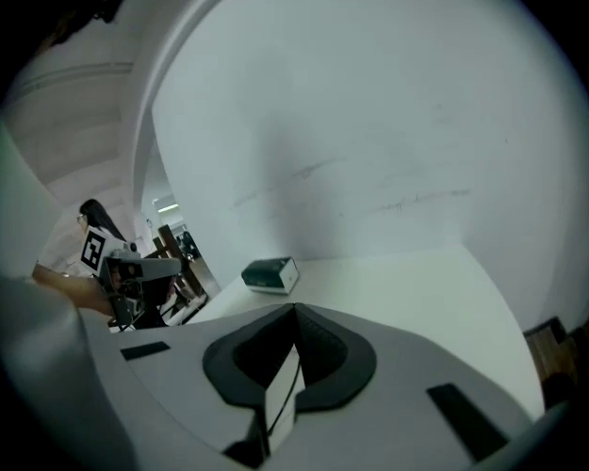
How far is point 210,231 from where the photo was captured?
0.769m

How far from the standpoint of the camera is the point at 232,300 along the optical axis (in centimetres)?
44.0

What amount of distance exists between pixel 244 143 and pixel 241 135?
3.4cm

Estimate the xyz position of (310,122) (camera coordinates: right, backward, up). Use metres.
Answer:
(0.043, -0.320, 0.302)

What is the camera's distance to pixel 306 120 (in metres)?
0.320

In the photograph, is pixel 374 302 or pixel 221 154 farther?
pixel 221 154

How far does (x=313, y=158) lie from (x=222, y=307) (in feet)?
1.792

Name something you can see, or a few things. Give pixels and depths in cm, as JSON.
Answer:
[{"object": "white table", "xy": [417, 285], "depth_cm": 23.7}, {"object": "green box", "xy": [268, 274], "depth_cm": 38.1}, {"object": "white wall", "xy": [368, 135], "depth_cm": 27.6}]

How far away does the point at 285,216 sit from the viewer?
1.597ft

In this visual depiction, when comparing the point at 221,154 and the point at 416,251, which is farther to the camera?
the point at 221,154

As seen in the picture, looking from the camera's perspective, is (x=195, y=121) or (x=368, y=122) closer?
(x=368, y=122)

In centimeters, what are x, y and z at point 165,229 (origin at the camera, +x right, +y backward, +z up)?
(-183.6, -161.0, 8.6)

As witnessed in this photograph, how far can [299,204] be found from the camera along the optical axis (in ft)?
1.456

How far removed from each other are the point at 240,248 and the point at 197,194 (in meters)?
0.403

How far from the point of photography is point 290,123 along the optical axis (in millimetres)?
343

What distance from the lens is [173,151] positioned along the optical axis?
0.655 m

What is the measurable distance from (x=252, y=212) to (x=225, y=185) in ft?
0.584

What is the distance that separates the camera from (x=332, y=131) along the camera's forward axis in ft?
1.012
